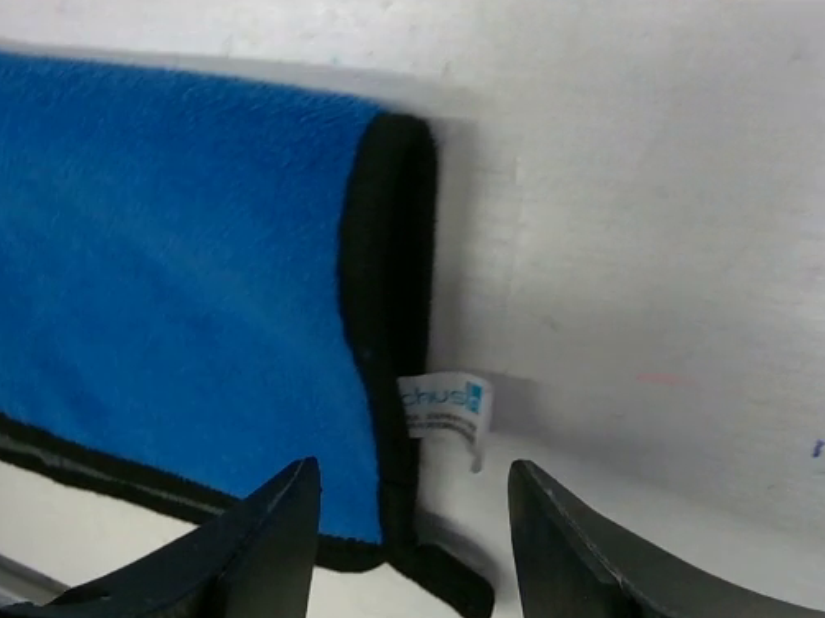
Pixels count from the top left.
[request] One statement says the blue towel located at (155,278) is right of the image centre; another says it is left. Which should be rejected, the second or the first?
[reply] the first
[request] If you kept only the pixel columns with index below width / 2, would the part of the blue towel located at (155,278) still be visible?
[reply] yes
